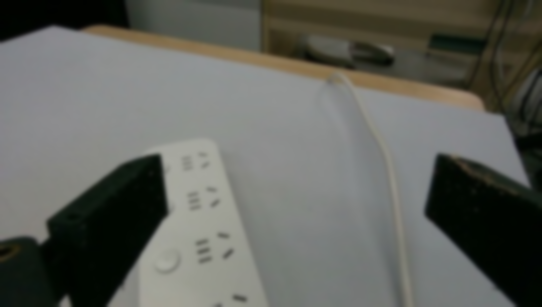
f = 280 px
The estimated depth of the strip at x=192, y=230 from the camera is 184 mm.
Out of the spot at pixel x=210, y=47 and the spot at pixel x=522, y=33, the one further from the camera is the spot at pixel x=522, y=33.
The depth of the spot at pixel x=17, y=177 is 259 mm.
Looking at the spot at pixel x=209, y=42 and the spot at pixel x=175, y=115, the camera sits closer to the spot at pixel x=175, y=115.
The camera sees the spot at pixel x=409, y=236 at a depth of 223 mm.
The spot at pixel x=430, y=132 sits 331 mm from the camera.
